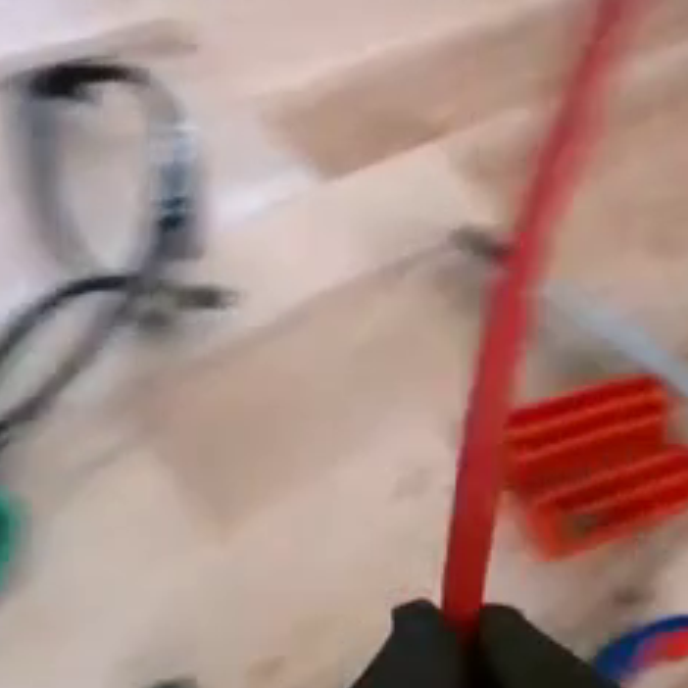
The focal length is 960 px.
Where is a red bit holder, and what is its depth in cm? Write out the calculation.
Position in the image: (604, 477)
Endpoints: (579, 389), (631, 530)
Span in the image = √((631 − 579)² + (530 − 389)²) = 150 px
Physical span ≈ 4.7 cm
Distance from the camera = focal length × physical span ÷ span in the image = 960 × 4.7 ÷ 150 = 30.1 cm
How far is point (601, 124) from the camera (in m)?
0.386
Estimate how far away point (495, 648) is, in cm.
9.0
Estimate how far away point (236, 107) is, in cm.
33.0
